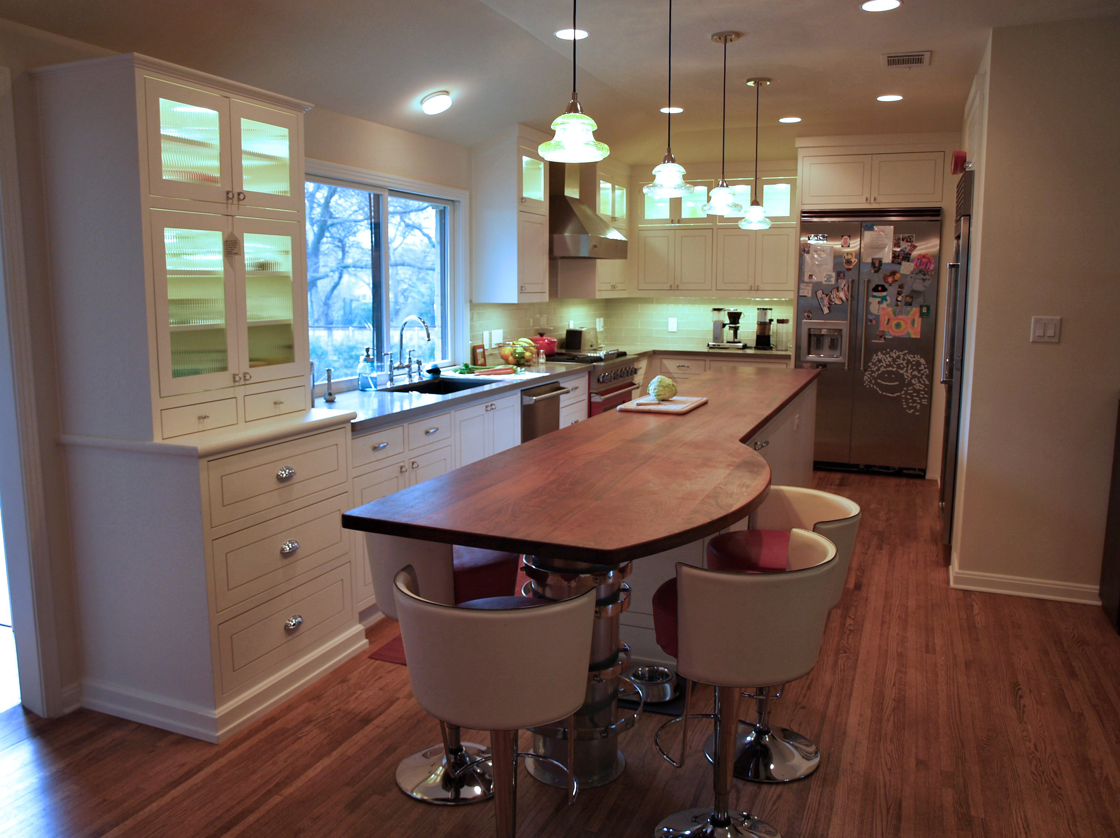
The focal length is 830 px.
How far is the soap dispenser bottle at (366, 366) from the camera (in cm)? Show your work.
Edges: (366, 347), (366, 390)
Physical size ~ 23.0 cm
Apparent size = 390 - 347 = 43 px
Distance = focal length * physical size / apparent size = 830 * 23.0 / 43 = 444.0 cm
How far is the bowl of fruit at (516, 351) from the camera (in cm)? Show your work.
Edges: (499, 351), (537, 351)
Physical size ~ 25.3 cm
Apparent size = 537 - 499 = 38 px
Distance = focal length * physical size / apparent size = 830 * 25.3 / 38 = 552.6 cm
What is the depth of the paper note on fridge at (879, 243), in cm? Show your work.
Edges: (884, 225), (884, 262)
Physical size ~ 28.0 cm
Apparent size = 262 - 225 = 37 px
Distance = focal length * physical size / apparent size = 830 * 28.0 / 37 = 628.1 cm
